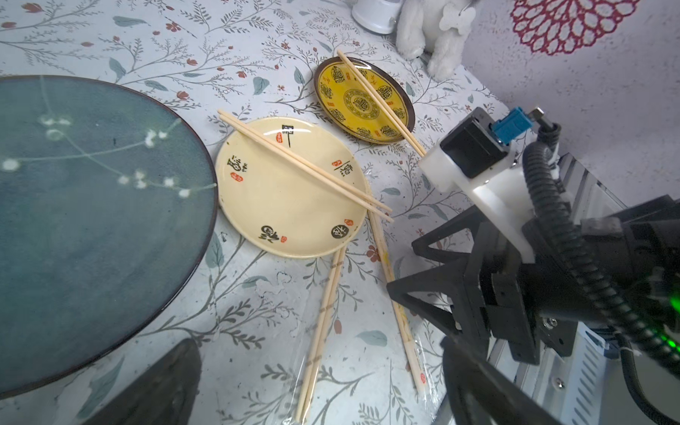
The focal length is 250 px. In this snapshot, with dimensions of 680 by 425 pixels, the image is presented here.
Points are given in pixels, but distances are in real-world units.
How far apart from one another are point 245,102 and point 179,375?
0.27 m

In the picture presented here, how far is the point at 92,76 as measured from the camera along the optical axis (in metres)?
0.23

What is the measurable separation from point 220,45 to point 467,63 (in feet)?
1.70

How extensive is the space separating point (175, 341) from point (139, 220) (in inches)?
3.43

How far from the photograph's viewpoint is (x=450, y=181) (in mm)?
166

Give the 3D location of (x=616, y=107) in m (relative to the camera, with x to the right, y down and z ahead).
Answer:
(0.479, -0.171, 0.464)

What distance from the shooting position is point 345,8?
1.552ft

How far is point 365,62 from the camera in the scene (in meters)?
0.38

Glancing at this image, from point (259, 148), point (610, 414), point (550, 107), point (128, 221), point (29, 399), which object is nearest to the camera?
point (29, 399)

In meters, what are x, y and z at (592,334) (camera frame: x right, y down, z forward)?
(0.286, 0.129, 0.307)

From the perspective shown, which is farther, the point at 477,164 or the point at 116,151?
the point at 116,151

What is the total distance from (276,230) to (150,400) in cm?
16.2

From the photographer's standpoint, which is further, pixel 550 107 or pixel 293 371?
pixel 550 107

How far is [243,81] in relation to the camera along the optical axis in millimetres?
298

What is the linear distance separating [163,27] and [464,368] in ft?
1.35

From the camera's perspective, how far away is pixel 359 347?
0.699ft

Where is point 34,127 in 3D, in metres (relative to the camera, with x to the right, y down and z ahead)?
(-0.232, -0.061, 0.180)

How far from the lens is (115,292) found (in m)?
0.16

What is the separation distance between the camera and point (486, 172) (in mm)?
153

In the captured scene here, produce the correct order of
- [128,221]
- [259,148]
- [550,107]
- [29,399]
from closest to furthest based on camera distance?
[29,399]
[128,221]
[259,148]
[550,107]

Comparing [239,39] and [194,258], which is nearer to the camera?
[194,258]

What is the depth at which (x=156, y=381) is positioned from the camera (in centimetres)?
7.0

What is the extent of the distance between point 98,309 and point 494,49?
0.71 metres
